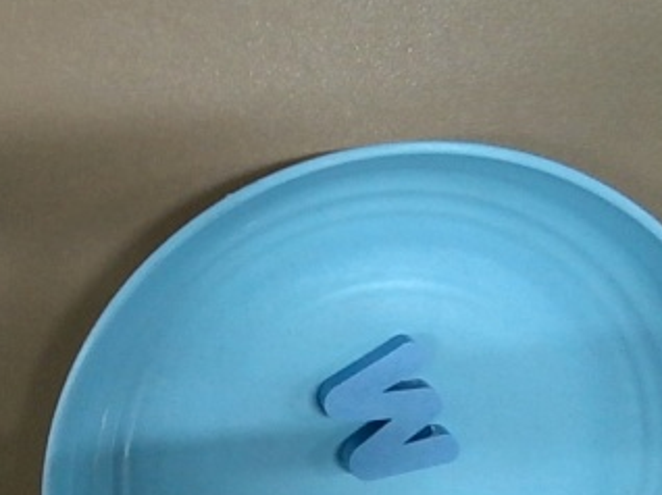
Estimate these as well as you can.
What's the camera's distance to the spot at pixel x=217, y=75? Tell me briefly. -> Roughly 21.5 cm from the viewpoint.
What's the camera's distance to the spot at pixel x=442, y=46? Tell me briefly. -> Roughly 22.4 cm from the viewpoint.
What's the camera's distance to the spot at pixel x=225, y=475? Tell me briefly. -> Roughly 22.8 cm from the viewpoint.
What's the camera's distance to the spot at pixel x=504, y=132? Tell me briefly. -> Roughly 23.1 cm from the viewpoint.
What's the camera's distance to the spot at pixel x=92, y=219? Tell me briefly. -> Roughly 21.5 cm from the viewpoint.
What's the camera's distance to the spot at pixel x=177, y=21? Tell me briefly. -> Roughly 21.1 cm from the viewpoint.
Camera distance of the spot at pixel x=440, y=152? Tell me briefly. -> 20.2 cm.
